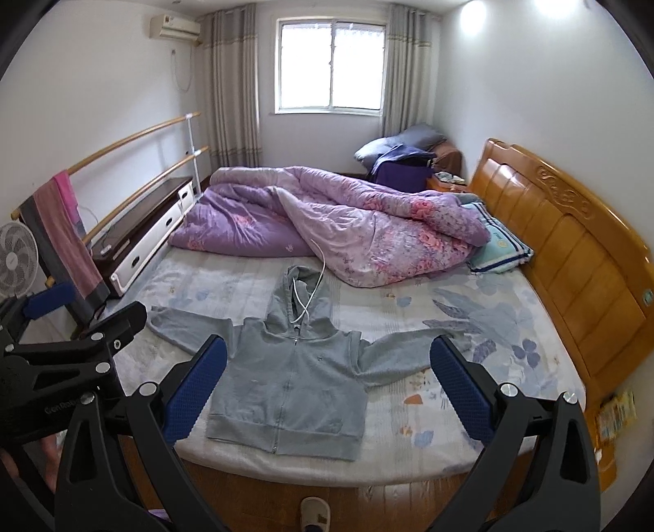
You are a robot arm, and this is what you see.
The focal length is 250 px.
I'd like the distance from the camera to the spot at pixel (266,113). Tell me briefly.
The camera is separated from the spot at pixel (266,113) by 2.729 m.
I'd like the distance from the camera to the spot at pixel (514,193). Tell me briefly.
The camera is separated from the spot at pixel (514,193) by 1.173 m.
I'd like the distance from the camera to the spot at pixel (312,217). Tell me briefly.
The camera is separated from the spot at pixel (312,217) by 1.116 m.
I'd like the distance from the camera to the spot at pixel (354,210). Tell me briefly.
The camera is separated from the spot at pixel (354,210) by 1.188 m.
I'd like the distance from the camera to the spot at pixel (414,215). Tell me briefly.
The camera is separated from the spot at pixel (414,215) by 1.097 m.
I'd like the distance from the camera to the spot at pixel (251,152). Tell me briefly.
The camera is separated from the spot at pixel (251,152) by 2.966 m.
